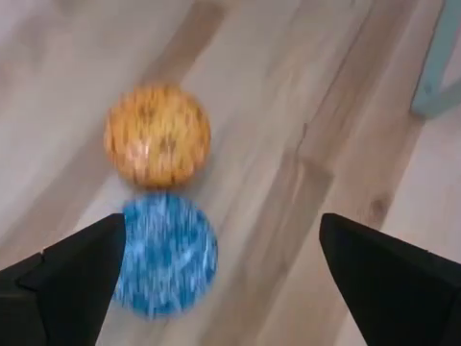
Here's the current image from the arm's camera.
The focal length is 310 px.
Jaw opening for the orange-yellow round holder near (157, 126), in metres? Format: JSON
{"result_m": 0.055}
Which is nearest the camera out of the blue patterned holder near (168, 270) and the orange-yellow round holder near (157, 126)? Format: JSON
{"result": "blue patterned holder"}
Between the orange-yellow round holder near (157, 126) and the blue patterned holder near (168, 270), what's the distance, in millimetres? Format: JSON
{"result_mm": 71}
